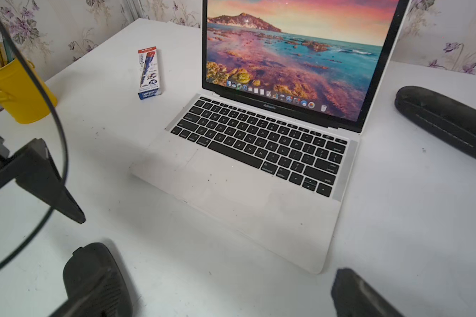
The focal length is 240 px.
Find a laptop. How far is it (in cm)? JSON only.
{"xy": [253, 154], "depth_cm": 37.8}
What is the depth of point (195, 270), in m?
0.28
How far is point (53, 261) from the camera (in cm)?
31.5
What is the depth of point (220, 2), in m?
0.41
